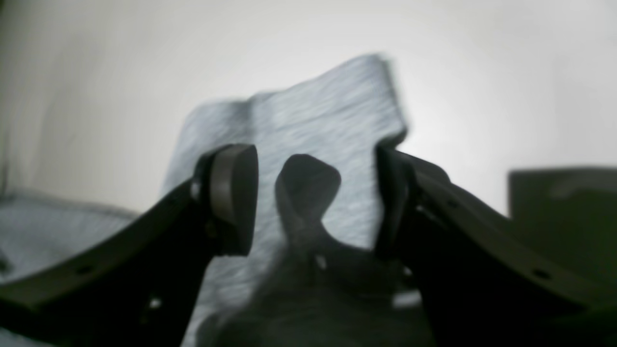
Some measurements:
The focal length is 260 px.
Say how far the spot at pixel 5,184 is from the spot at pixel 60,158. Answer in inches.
6.8 inches
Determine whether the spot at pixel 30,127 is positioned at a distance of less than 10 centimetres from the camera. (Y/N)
N
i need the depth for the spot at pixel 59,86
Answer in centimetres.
23.7 centimetres
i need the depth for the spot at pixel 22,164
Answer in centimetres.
29.1 centimetres
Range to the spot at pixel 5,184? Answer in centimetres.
32.3 centimetres
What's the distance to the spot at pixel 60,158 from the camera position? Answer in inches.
9.5 inches
